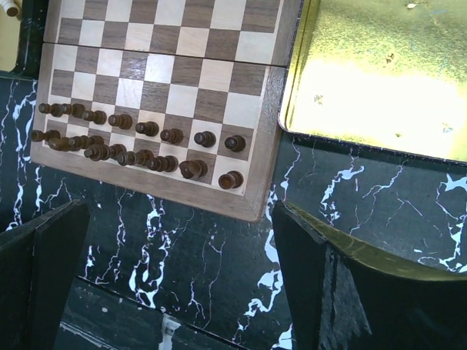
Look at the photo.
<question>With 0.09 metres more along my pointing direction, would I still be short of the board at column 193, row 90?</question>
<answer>yep</answer>
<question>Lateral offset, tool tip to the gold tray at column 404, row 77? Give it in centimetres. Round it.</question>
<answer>19 centimetres right</answer>
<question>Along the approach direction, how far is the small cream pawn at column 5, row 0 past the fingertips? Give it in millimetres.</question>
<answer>355 millimetres</answer>
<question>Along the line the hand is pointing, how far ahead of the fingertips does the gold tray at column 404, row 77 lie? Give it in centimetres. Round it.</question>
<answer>15 centimetres</answer>
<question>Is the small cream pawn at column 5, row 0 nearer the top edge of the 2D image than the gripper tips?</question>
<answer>yep</answer>
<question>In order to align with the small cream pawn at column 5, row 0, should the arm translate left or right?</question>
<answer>left</answer>
